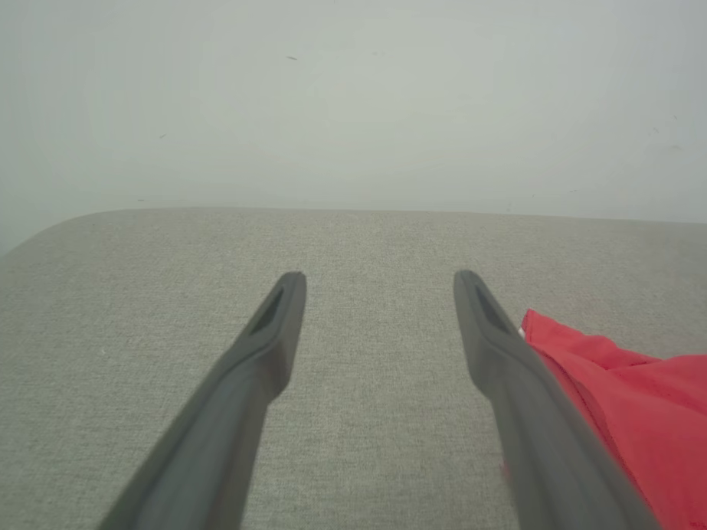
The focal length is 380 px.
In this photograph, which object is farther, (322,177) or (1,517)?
(322,177)

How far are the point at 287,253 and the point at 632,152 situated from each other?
0.610 m

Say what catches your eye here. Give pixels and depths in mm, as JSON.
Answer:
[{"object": "garment", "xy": [671, 436], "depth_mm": 164}]

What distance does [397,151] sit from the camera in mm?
611

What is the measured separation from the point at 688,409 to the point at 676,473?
3.9cm

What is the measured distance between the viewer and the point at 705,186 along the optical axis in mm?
611

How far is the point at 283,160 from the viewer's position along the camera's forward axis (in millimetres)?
630

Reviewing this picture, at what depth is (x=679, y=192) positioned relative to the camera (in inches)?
24.41

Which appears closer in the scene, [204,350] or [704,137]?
[204,350]

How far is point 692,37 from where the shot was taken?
1.628 feet

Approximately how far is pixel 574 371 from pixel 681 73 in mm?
622

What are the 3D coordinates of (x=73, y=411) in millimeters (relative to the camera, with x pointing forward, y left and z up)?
(238, 166, -88)

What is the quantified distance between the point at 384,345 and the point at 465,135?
447 mm

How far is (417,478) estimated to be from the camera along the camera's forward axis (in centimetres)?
19.9

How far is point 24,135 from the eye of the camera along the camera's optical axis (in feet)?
2.067

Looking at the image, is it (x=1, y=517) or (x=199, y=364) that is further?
(x=199, y=364)

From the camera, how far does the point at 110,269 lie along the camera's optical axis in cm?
36.9

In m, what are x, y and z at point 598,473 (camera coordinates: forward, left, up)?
(0.052, -0.036, -0.031)
